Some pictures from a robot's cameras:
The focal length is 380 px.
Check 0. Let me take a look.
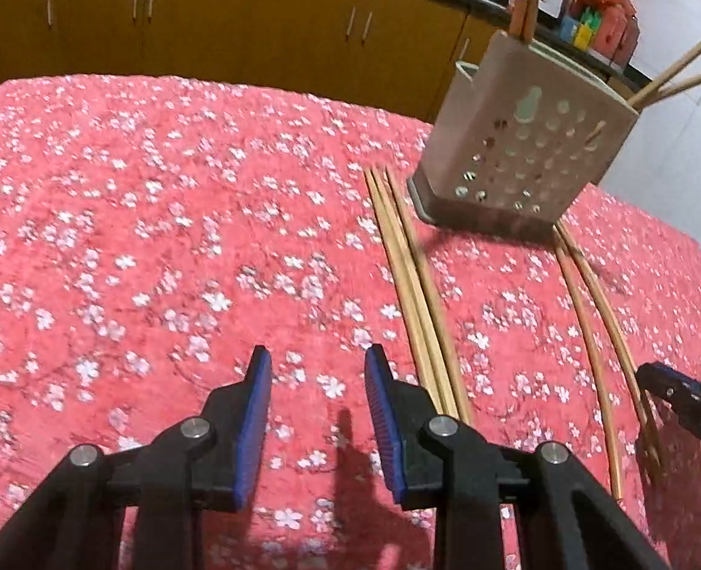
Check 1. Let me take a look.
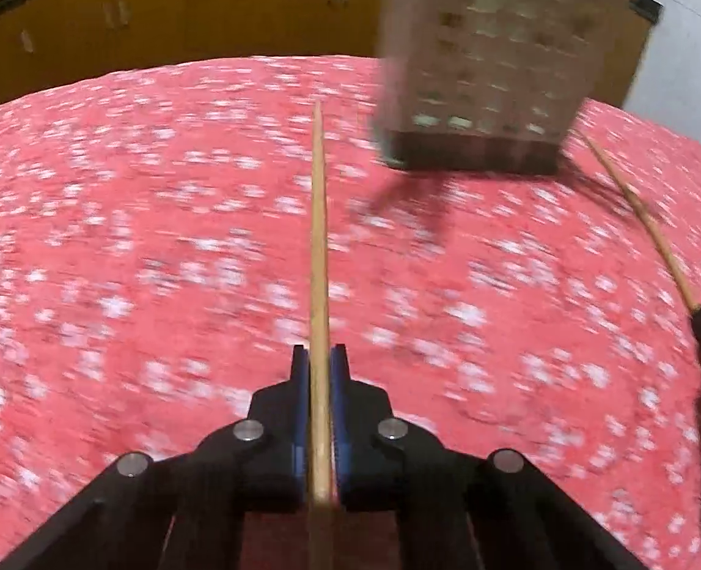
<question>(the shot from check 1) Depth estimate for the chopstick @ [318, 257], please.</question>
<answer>14.2 centimetres</answer>
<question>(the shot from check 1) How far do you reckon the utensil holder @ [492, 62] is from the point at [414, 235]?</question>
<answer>9.7 centimetres</answer>
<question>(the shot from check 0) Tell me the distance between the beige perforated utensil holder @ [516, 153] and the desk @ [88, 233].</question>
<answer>26.9 centimetres</answer>
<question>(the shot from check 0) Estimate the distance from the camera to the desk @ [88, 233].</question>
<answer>17.4 centimetres</answer>
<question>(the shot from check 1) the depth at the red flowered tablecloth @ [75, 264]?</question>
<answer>14.2 centimetres</answer>
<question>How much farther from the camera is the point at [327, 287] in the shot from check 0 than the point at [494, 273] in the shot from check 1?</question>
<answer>3.7 centimetres</answer>
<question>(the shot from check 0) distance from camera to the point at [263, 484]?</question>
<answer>13.0 centimetres</answer>
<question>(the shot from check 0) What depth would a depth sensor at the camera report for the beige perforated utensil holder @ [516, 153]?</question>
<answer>22.0 centimetres</answer>
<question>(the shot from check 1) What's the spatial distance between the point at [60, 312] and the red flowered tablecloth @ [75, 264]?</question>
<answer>2.7 centimetres</answer>
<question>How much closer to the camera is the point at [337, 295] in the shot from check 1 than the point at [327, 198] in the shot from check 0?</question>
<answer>9.9 centimetres</answer>
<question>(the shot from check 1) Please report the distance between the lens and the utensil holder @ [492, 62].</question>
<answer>15.2 centimetres</answer>
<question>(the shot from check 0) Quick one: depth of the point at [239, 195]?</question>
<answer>22.7 centimetres</answer>
